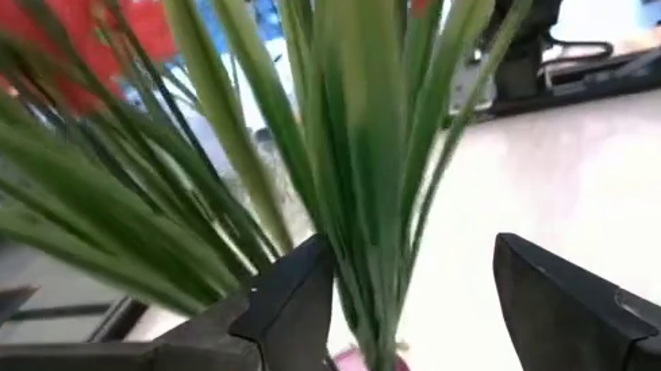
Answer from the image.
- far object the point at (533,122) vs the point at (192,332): the point at (533,122)
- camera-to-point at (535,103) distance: 466 millimetres
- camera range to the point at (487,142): 454 millimetres
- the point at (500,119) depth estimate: 484 millimetres
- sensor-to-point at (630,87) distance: 424 millimetres
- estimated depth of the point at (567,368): 70 millimetres
